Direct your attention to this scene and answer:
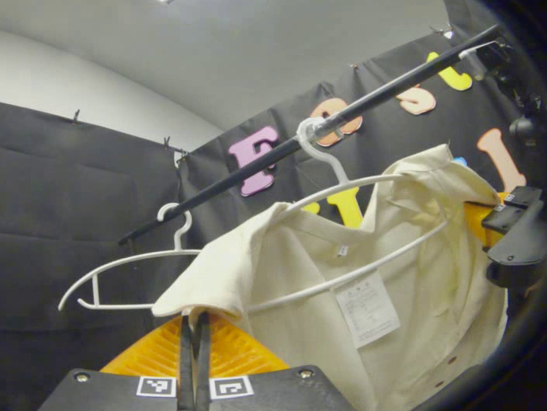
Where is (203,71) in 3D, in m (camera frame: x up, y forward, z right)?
(1.289, 1.769, -0.510)

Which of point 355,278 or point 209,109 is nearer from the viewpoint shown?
point 355,278

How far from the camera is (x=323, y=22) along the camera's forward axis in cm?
149.8

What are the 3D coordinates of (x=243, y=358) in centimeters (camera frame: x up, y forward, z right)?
(-7.8, 9.3, -0.7)

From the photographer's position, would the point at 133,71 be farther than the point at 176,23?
Yes

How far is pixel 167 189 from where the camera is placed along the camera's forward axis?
123.7 cm

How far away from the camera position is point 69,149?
2.676 ft

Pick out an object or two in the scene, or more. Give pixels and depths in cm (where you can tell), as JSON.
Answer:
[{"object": "white hanger", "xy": [344, 184]}, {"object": "cream shirt", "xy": [394, 271]}, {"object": "black rail", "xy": [320, 130], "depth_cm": 28.4}]

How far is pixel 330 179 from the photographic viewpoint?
0.977 meters

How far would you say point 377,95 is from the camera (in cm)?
25.2

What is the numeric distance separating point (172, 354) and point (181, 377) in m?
0.019

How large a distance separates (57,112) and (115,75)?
810 millimetres

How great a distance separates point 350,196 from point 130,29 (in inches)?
74.42

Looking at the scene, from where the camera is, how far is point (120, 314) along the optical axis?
756 millimetres

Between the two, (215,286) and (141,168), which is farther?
(141,168)

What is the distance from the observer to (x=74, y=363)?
20.04 inches

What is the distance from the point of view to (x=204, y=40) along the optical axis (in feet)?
4.790

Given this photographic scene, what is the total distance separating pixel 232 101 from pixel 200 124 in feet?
1.365
